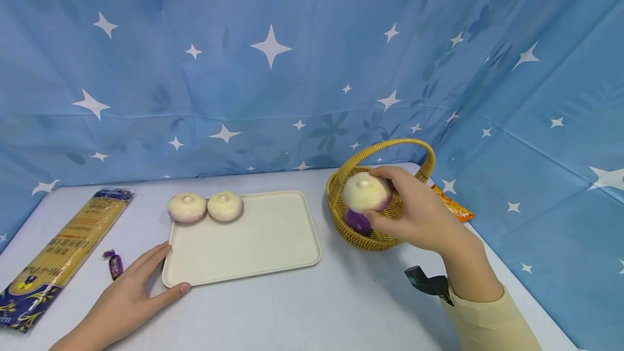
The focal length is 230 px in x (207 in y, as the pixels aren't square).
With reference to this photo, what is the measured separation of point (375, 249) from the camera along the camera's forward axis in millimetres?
502

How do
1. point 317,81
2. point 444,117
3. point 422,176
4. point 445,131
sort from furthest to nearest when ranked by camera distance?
1. point 445,131
2. point 444,117
3. point 422,176
4. point 317,81

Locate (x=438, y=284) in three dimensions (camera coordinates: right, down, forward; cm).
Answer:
(19.7, 18.3, 34.5)

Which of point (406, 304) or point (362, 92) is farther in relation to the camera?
point (362, 92)

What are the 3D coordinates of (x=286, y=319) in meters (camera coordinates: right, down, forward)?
(-0.037, 0.271, 0.388)

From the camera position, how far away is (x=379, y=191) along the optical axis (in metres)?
0.347

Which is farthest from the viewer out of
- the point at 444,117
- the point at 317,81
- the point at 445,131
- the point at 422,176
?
the point at 445,131

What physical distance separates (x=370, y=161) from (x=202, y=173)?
1.637 feet

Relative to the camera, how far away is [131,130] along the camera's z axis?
48.5 cm

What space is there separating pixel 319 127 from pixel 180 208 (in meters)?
0.361

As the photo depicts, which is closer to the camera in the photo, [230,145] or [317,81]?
[317,81]

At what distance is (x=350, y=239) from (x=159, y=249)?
375mm

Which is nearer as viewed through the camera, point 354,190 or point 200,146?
point 354,190

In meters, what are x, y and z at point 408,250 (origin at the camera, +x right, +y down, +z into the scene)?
(0.228, 0.188, 0.520)

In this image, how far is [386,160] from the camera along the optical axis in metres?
0.731

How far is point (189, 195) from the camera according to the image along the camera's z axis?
0.497 m

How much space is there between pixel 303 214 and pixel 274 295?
19.9 cm

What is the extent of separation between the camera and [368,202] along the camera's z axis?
13.73 inches

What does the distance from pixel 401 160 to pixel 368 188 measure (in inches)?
17.59

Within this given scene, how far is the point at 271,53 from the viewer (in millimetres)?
372

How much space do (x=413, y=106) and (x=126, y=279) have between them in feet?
2.292

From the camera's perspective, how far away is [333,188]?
0.479 meters

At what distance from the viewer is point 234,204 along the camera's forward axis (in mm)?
509
